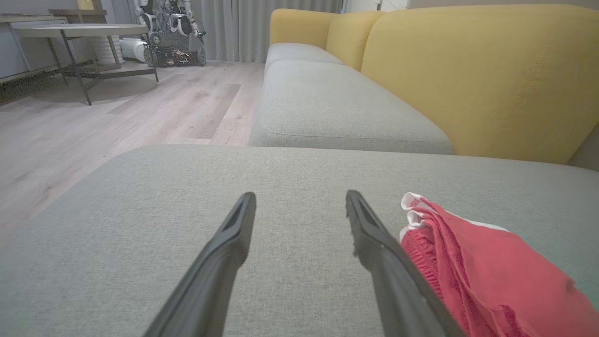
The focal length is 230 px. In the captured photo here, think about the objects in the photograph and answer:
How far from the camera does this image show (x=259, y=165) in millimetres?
353

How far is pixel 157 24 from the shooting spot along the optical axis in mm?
2751

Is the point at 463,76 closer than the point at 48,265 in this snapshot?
No

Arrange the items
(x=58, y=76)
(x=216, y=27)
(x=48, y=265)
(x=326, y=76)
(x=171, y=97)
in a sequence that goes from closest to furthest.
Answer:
1. (x=48, y=265)
2. (x=326, y=76)
3. (x=171, y=97)
4. (x=58, y=76)
5. (x=216, y=27)

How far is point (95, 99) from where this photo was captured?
159.9cm

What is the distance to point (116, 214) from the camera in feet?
0.829

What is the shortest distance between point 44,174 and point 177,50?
2.403 m

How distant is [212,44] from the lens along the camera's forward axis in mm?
3193

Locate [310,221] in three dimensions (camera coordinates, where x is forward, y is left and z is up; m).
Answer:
(0.254, -0.012, -0.048)

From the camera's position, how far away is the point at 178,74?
239.6 centimetres

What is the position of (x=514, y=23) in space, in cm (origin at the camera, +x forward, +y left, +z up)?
(51.8, -52.0, 37.6)

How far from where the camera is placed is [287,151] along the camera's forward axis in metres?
0.415

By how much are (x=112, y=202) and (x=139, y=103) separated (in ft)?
5.568

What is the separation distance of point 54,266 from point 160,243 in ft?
0.306

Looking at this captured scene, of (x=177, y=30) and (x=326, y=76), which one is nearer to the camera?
(x=326, y=76)

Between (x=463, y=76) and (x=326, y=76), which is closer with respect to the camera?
(x=463, y=76)

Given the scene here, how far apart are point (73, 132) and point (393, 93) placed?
5.423ft

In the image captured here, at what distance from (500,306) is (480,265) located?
37 millimetres

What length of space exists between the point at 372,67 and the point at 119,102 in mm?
1725

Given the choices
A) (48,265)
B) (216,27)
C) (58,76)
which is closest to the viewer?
(48,265)

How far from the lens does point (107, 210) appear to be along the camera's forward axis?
0.258m

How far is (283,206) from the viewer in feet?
0.896

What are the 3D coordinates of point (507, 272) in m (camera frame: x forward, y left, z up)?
(0.162, -0.153, -0.069)
